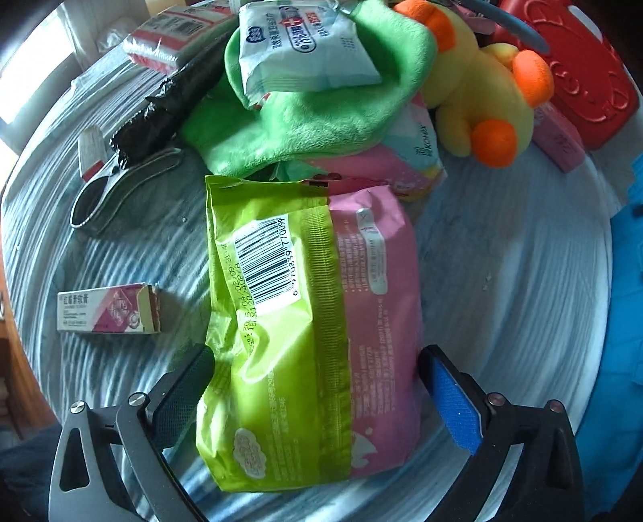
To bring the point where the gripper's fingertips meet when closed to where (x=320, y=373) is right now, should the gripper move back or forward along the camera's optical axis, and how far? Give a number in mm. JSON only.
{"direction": "back", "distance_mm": 38}

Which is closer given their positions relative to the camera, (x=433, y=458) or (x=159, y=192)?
(x=433, y=458)

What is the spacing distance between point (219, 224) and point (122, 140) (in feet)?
0.44

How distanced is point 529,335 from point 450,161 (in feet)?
0.50

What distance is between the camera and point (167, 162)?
15.0 centimetres

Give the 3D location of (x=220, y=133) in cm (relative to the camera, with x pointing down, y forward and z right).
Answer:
(-9.7, 14.3, -6.7)

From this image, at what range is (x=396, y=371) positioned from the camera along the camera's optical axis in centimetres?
9.5

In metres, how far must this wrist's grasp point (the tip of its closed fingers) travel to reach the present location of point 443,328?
0.07

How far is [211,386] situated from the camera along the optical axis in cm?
10.0

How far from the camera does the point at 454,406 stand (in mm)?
73

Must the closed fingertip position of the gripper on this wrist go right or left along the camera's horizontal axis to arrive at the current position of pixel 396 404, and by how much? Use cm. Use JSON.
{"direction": "right", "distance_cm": 3.2}

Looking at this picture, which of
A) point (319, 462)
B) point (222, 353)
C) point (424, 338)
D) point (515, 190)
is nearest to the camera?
point (319, 462)

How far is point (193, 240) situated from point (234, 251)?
0.05 m

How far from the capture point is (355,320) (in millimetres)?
96

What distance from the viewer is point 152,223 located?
14.2cm

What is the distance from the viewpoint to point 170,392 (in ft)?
0.23

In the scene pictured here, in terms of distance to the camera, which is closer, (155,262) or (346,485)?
(346,485)

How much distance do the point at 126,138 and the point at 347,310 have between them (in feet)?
0.67

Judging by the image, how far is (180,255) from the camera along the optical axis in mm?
137

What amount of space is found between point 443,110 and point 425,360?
6.74 inches

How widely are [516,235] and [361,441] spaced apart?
18.9cm

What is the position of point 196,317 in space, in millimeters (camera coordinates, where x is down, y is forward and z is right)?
(24, 129, -69)

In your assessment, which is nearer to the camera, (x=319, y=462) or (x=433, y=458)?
(x=319, y=462)

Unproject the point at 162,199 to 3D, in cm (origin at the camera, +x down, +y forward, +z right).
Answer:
(-5.3, 14.5, -10.8)

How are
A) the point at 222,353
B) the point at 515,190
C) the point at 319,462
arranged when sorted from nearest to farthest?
the point at 319,462, the point at 222,353, the point at 515,190

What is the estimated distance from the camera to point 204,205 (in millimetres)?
144

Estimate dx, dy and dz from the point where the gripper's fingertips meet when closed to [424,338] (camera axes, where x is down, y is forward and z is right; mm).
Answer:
(1, 5, 61)
